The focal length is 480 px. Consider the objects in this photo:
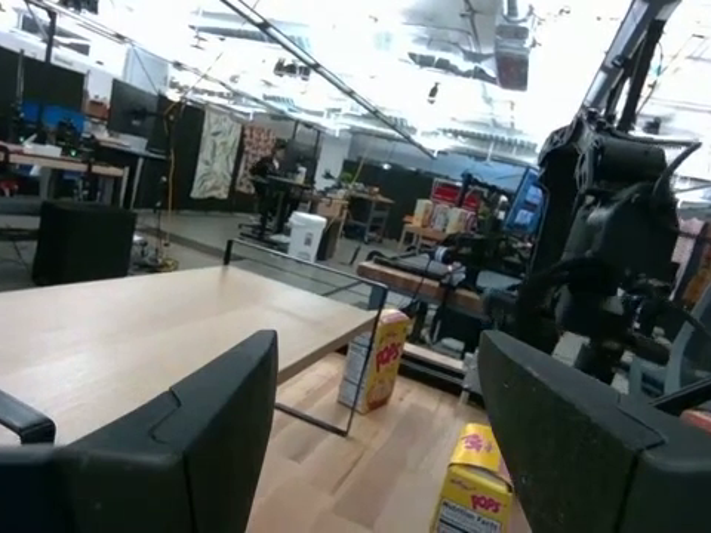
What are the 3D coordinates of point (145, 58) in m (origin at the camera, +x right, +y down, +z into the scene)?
(-2.081, -2.064, 4.680)

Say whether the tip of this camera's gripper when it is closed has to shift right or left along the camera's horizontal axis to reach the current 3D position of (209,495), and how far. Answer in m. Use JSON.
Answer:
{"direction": "left", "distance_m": 0.027}

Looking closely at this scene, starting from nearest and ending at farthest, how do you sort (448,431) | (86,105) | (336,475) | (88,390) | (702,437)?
(702,437)
(88,390)
(336,475)
(448,431)
(86,105)

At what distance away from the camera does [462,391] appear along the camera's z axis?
2.434ft

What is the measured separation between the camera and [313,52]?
187.90 inches

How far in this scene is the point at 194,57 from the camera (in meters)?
4.87

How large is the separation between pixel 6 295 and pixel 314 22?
487.3 centimetres

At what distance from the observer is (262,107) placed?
16.656ft

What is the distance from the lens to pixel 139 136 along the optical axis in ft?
13.08

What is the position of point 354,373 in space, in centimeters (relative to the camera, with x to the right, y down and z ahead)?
(-0.1, 13.4, 60.0)

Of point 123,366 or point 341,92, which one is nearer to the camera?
point 123,366

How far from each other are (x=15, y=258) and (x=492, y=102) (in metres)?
4.20

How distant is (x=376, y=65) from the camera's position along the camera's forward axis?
184.10 inches

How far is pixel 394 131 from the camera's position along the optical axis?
4.79 m

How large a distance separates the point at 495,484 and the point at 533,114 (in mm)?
4668

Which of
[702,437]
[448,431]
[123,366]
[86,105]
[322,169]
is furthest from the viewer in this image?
[322,169]

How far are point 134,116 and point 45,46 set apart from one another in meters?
1.00

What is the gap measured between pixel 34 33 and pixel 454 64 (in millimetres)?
3695

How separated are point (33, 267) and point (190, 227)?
2.07 metres

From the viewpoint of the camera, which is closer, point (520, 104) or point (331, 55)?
point (520, 104)

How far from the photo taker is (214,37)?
189.35 inches

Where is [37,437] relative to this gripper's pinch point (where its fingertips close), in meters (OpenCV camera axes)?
(-0.112, 0.037, 0.044)

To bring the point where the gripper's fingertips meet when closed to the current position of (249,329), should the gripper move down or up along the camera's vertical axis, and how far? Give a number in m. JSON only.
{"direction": "down", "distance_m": 0.030}

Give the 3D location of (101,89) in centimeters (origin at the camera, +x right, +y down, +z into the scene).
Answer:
(-224.4, -156.2, 414.8)

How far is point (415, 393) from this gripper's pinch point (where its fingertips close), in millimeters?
639

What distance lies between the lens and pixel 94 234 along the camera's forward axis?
3.20 meters
